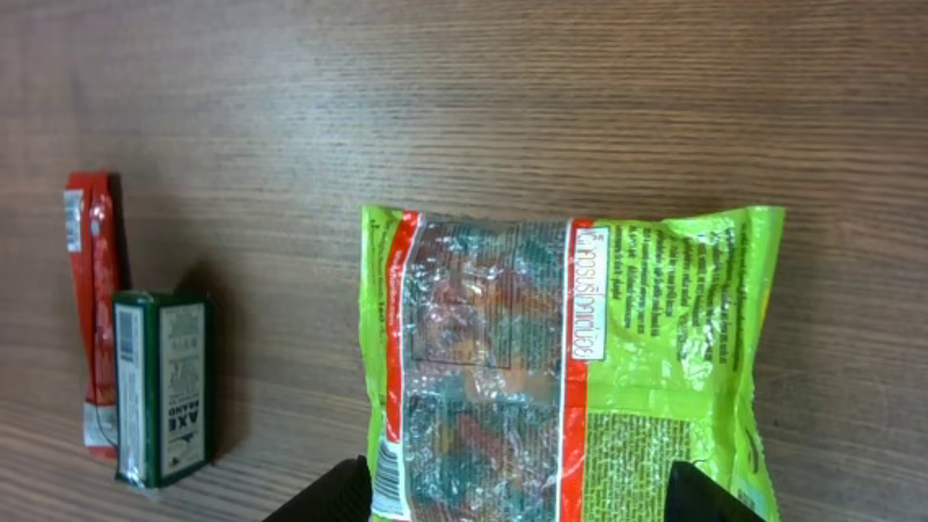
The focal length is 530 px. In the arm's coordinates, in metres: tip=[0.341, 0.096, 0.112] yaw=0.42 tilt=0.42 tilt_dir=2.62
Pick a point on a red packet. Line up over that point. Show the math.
Red packet: at (92, 245)
Spot straight below the gripper: (589, 361)
Offset right in the picture ~ -0.266 m
Offset up in the picture ~ 0.040 m
Picture right, in the arm's axes = (cos(yaw), sin(yaw)) = (cos(0.42), sin(0.42)) = (0.913, 0.408)
Picture up, in the arm's axes = (-sin(yaw), cos(yaw)) = (-0.408, 0.913)
Move = offset right * picture right + offset up * picture up = -0.266 * (0.913, 0.408) + 0.040 * (-0.408, 0.913) = (-0.259, -0.072) m
Goal = tip + move = (0.341, 0.096) + (-0.259, -0.072) = (0.082, 0.024) m
Length of the move = sqrt((-0.259)**2 + (-0.072)**2) = 0.269 m
Lined up already (within 0.02 m)? 0.269 >= 0.02, so no
